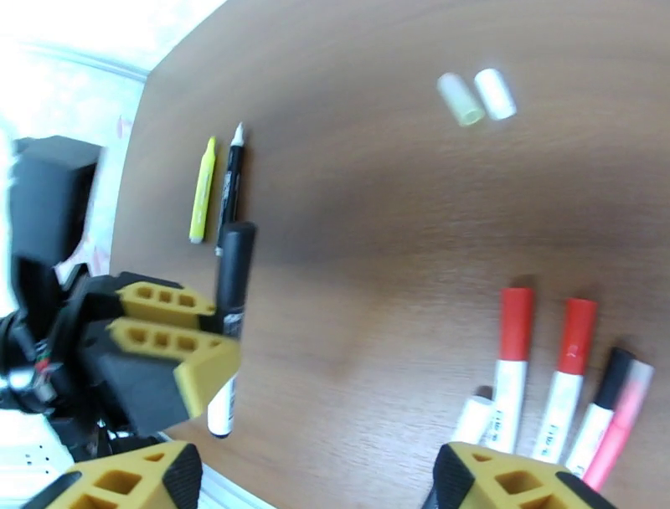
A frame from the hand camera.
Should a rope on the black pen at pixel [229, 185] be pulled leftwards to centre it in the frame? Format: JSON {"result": "no"}
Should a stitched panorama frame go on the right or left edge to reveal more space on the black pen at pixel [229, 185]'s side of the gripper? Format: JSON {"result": "left"}
